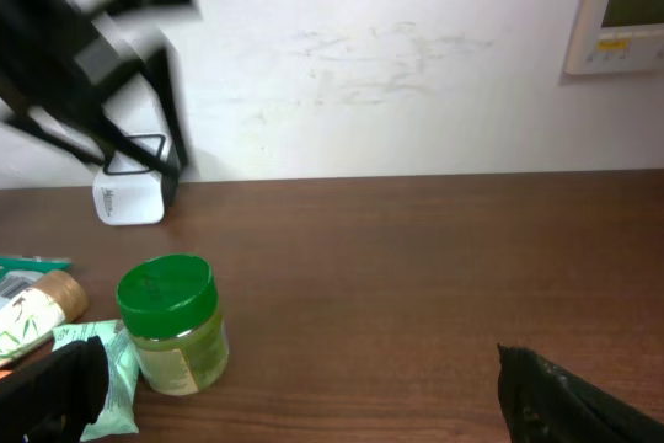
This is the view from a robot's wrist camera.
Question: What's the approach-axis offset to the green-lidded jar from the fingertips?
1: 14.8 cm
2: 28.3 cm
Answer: 1

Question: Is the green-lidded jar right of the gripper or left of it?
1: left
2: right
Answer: 1

